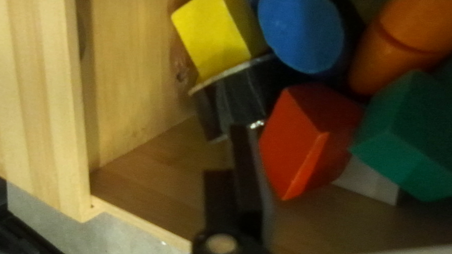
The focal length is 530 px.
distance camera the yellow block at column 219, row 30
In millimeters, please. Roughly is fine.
262
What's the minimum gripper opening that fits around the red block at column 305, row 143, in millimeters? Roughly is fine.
41
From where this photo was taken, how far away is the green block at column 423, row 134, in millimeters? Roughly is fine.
202
